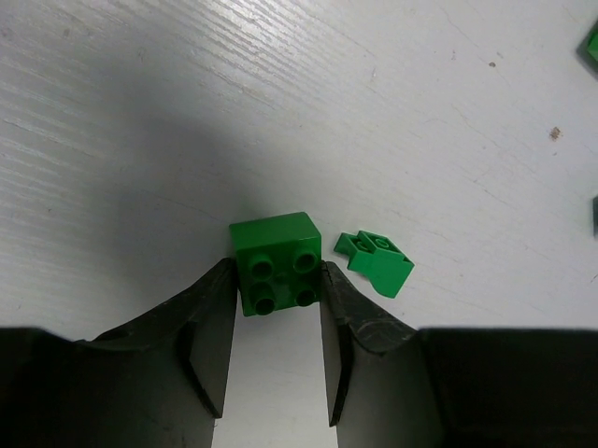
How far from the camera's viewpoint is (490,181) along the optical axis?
0.564 feet

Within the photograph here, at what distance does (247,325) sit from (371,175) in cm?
8.7

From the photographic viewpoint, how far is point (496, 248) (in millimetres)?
196

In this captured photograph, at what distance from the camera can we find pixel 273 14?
0.11m

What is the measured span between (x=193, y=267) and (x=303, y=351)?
7.8 cm

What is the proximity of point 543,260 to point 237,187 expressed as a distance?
188 millimetres

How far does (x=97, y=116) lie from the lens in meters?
0.11

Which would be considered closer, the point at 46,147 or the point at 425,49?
the point at 46,147

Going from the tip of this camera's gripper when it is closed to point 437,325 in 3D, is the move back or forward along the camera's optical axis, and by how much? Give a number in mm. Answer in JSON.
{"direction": "forward", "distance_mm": 62}

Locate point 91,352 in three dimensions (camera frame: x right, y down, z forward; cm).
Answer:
(-2.4, 1.5, 4.3)

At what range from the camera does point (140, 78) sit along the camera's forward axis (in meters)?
0.11

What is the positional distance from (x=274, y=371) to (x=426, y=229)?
0.10 metres

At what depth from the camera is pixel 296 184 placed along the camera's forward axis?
0.14 m

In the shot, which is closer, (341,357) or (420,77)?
(341,357)

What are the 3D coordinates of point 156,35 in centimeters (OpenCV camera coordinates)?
(-4.0, -5.7, 10.7)

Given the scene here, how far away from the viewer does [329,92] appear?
130mm

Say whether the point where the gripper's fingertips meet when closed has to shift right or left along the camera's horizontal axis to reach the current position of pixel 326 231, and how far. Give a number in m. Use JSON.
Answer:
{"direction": "right", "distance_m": 0.020}

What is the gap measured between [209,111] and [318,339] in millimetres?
123

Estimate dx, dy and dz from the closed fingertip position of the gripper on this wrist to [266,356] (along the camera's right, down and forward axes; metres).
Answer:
(-0.007, 0.047, 0.032)

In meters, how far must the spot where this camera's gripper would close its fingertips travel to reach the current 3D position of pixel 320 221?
0.03

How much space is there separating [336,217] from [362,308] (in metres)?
0.07

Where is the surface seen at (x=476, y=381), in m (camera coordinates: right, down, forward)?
(0.016, 0.013, 0.031)

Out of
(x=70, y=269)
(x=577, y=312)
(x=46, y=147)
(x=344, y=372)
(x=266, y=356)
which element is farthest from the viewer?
(x=577, y=312)

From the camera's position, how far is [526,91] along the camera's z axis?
15.5 cm

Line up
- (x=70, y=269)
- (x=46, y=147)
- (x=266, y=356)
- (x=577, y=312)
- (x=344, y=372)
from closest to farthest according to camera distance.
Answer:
(x=344, y=372), (x=46, y=147), (x=70, y=269), (x=266, y=356), (x=577, y=312)

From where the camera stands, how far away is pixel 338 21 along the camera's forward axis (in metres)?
0.12
